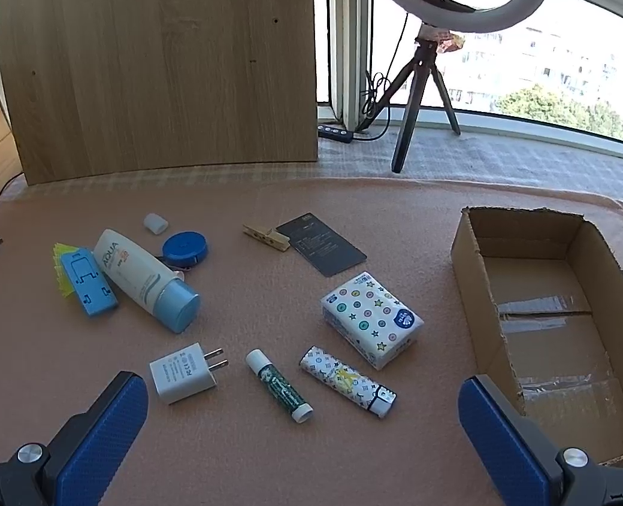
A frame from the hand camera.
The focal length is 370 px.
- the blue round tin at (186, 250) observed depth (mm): 382
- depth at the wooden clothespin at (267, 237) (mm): 398
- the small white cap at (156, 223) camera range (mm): 424
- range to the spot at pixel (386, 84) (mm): 524
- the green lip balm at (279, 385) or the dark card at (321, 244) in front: green lip balm
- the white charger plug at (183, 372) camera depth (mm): 271
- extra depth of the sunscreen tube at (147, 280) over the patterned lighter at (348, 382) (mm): 46
